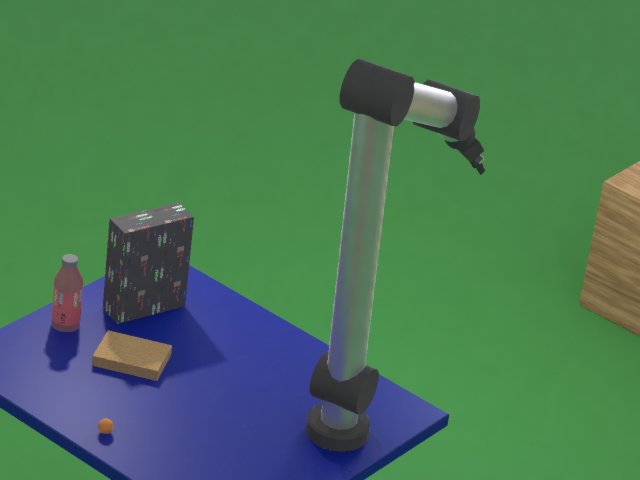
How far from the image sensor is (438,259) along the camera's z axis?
251.29 inches

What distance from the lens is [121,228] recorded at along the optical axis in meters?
4.675

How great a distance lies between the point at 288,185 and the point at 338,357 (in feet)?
7.325

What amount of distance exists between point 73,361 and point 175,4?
2959 mm

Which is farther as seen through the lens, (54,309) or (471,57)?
(471,57)

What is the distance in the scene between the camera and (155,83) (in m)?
7.017

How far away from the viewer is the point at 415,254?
639.1 cm

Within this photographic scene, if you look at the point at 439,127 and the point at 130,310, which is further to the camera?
the point at 130,310

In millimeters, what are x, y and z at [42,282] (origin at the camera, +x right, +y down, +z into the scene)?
(-689, 106, 6085)

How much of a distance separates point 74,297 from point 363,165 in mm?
787

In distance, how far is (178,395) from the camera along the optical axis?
459.4cm

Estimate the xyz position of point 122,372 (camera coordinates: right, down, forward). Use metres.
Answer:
(-0.374, 0.251, 4.634)

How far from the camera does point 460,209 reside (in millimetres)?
6610

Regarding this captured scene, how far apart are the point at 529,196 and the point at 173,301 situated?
2087 millimetres

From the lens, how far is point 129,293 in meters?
4.747

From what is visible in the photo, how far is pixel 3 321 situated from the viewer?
5.923 m

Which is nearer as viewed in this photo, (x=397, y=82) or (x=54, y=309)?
(x=397, y=82)
